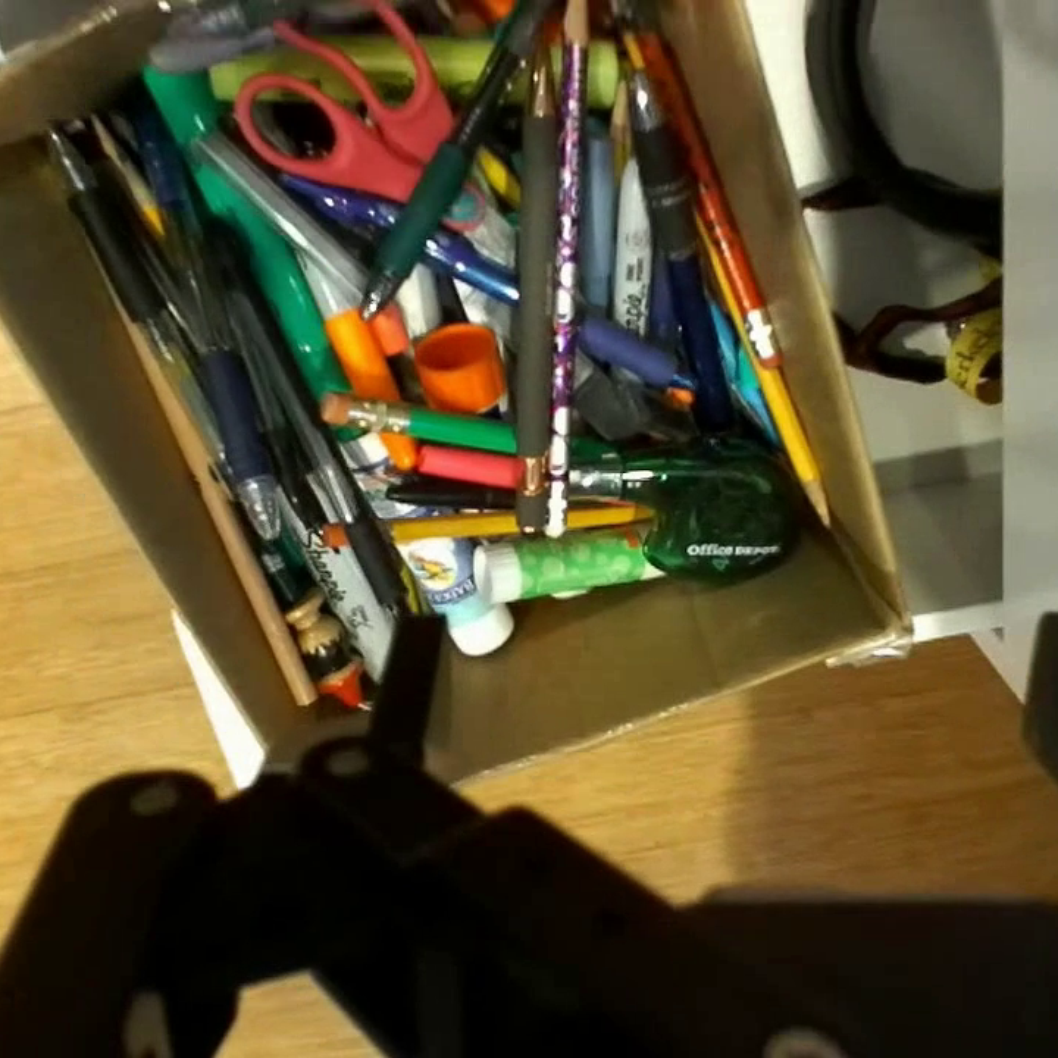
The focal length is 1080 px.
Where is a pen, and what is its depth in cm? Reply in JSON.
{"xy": [659, 163], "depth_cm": 29.6}
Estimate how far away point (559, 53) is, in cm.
30.2
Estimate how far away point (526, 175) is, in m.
0.311
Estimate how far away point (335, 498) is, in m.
0.321
